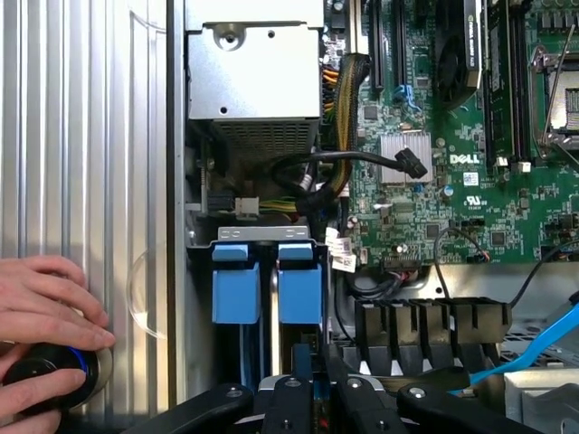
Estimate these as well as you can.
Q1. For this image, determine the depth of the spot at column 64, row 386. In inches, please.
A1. 11 in.

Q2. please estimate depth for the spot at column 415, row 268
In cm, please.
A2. 31 cm.

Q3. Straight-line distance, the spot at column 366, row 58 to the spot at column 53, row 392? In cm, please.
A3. 34 cm.

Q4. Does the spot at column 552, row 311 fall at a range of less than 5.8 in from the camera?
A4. No.

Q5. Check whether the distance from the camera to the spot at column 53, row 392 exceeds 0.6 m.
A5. No.

